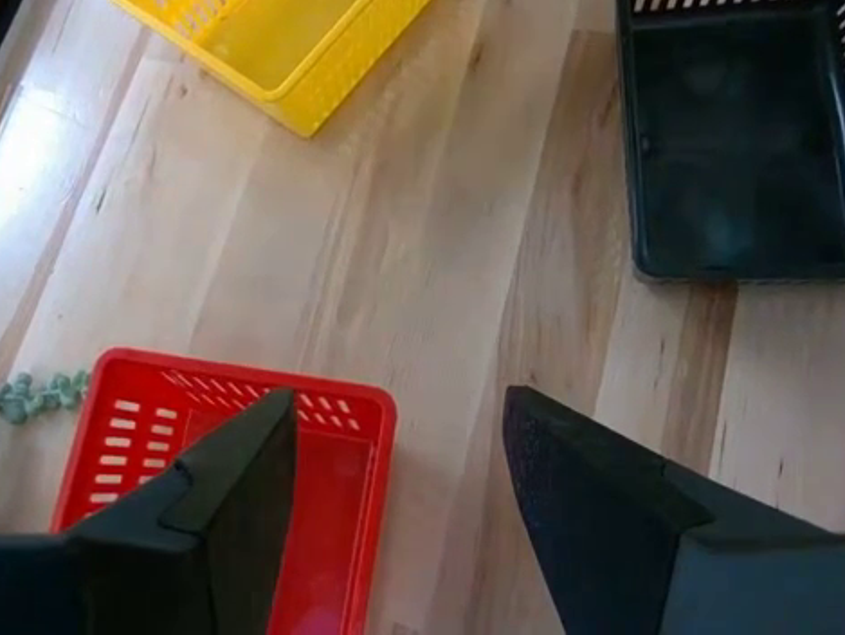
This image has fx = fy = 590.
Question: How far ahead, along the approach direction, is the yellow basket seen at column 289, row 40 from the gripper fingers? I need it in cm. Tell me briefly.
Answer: Something like 24.4 cm.

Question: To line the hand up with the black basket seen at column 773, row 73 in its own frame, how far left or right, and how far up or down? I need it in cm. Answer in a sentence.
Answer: Move the gripper 17.5 cm to the right and 6.9 cm up.

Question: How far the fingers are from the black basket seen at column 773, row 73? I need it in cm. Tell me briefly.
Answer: Estimated at 26.2 cm.

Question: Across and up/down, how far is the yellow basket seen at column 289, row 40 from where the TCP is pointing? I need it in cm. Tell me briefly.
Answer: Translate 4.7 cm to the left and 8.7 cm up.

